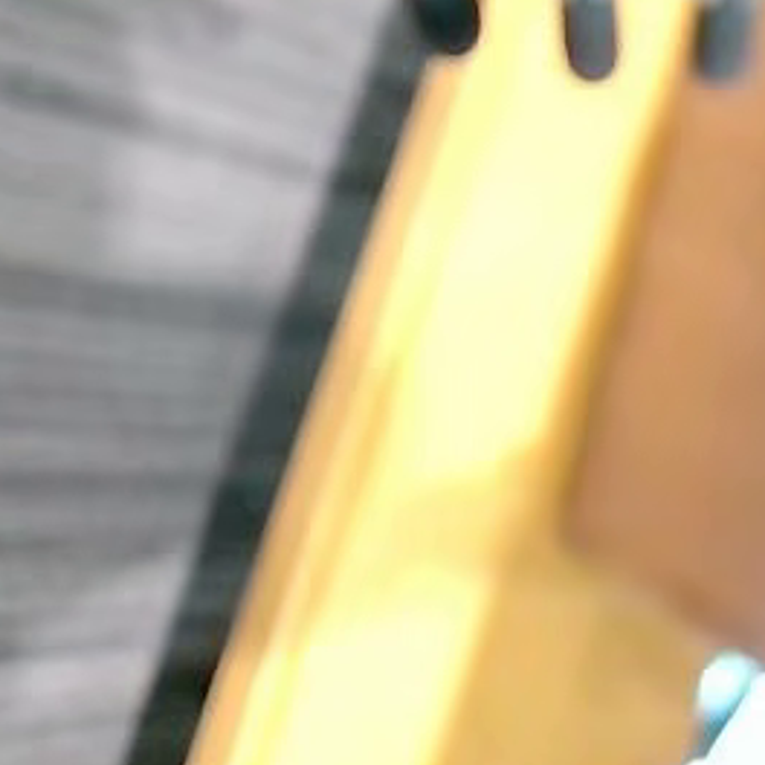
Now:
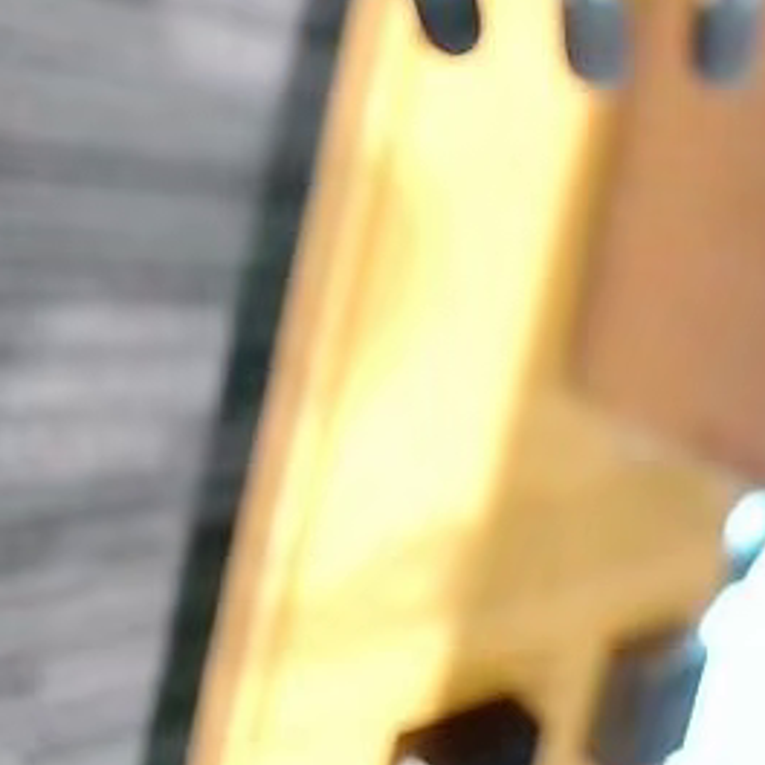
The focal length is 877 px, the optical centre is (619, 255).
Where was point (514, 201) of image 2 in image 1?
[523, 360]
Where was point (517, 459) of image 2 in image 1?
[501, 614]
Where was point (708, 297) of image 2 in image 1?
[703, 465]
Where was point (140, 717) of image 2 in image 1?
out of view
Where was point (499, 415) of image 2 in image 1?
[489, 569]
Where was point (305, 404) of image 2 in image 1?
[307, 550]
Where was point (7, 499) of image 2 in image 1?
out of view
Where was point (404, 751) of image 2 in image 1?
out of view
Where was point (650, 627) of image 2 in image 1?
out of view
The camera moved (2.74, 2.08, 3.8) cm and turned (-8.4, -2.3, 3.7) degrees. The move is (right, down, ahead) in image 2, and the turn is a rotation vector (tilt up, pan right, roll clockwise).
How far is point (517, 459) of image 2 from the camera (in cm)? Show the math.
In image 1: (501, 614)
Lens distortion: small
Corrected for the turn = (501, 614) rotated by (8.4, 2.3, -3.7) degrees = (560, 476)
Parallax in x = 560 - 517 = 43 px
Pixels from centre = 560 - 619 = -59 px
Depth = (focal length * move right - pixels from centre * move ahead) / parallax = (877 * 2.74 - (-59) * 3.8) / 43 = (2402.98 - (-224.2)) / 43 = 2627.18 / 43 = 61.1 cm
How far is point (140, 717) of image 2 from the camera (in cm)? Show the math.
In image 1: out of view, so can't triangulate
Depth: about 70.6 cm
